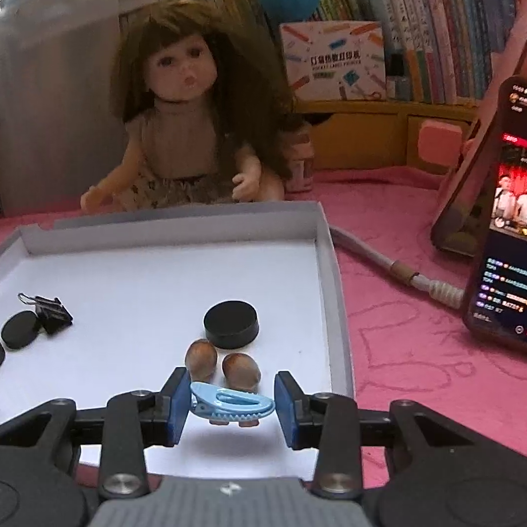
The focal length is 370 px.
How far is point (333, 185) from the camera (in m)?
0.400
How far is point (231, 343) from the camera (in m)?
0.219
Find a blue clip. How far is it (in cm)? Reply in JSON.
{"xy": [215, 403], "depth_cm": 12.0}
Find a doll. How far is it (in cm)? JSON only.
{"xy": [201, 94], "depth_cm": 31.4}
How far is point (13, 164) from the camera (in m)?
0.441
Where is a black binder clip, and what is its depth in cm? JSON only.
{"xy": [55, 318], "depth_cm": 24.7}
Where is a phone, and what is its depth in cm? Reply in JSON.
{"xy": [507, 287], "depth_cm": 17.9}
